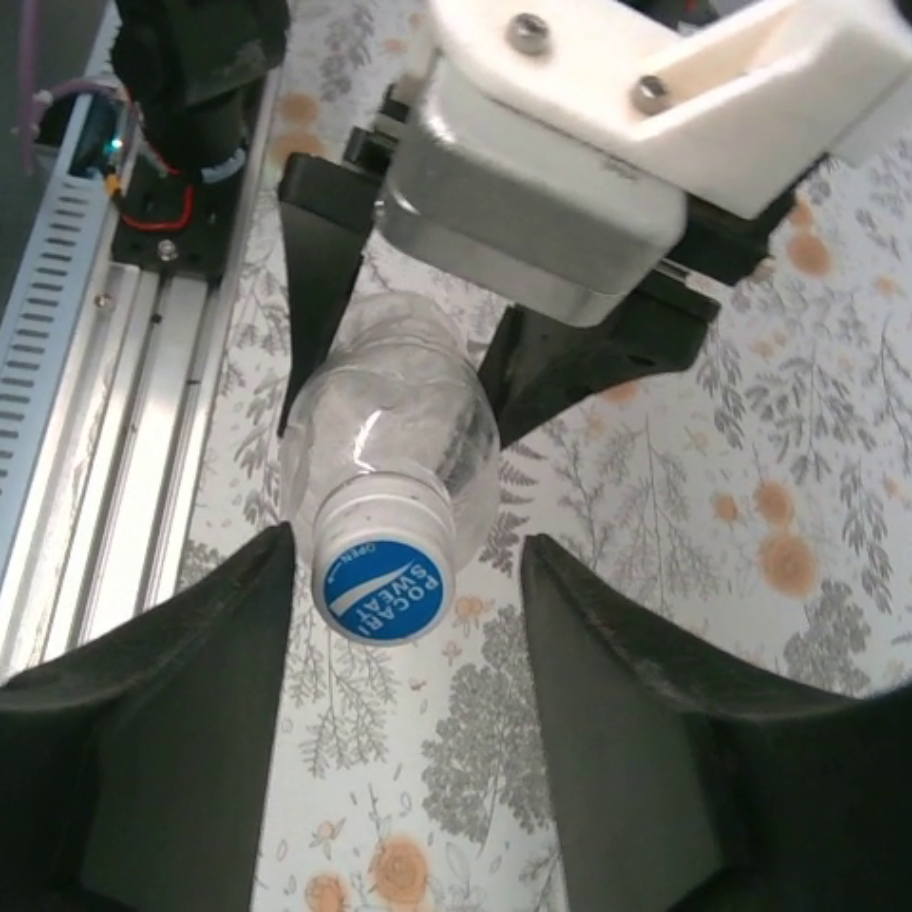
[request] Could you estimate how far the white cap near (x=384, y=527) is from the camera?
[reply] Roughly 14.8 cm from the viewpoint.
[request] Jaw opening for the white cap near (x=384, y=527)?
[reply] Looks like 2.8 cm.
